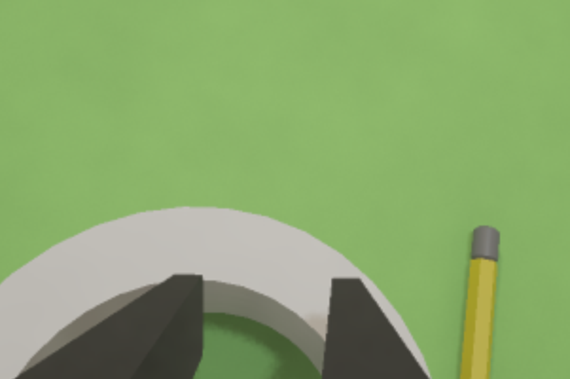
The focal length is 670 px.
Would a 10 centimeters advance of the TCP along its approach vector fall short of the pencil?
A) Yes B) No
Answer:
B
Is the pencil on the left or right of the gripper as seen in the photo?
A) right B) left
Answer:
A
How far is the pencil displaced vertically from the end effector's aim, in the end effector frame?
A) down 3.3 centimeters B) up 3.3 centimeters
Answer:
A
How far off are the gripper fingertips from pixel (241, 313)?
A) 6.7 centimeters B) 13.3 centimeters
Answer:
A
